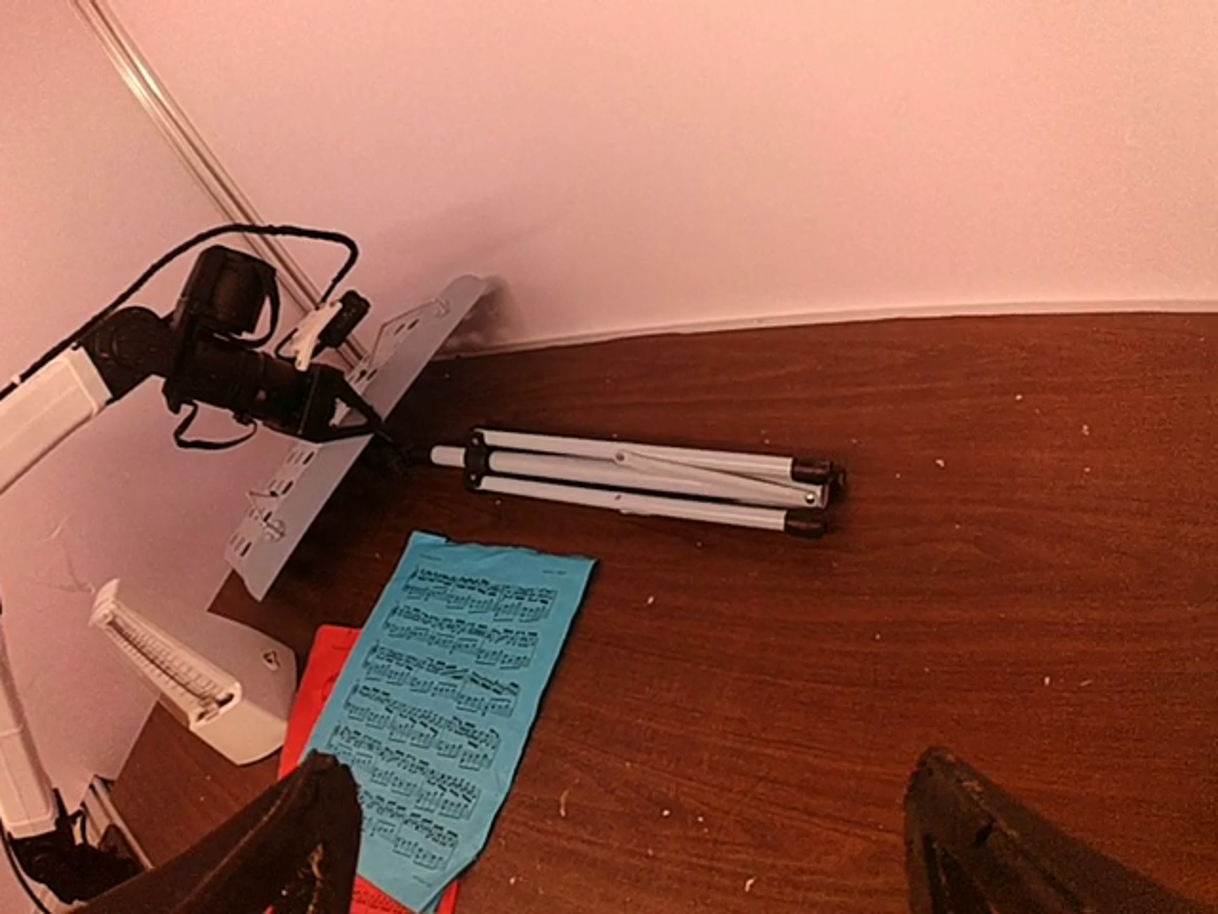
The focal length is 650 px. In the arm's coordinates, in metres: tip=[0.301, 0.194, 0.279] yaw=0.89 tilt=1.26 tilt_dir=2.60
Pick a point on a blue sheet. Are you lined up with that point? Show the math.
Blue sheet: pixel (429, 715)
Going straight down, the gripper lands at: (838, 911)
Error right in the picture ≈ -0.274 m
Error up in the picture ≈ 0.162 m
Picture right, in the arm's axes = (cos(yaw), sin(yaw)) = (cos(0.89), sin(0.89)) = (0.629, 0.777)
Picture up, in the arm's axes = (-sin(yaw), cos(yaw)) = (-0.777, 0.629)
Move = error right * picture right + error up * picture up = -0.274 * (0.629, 0.777) + 0.162 * (-0.777, 0.629) = (-0.298, -0.111) m
Goal = tip + move = (0.301, 0.194) + (-0.298, -0.111) = (0.003, 0.083) m
Length of the move = sqrt((-0.298)^2 + (-0.111)^2) = 0.318 m
Lined up (within 0.02 m)? 0.318 >= 0.02, so no
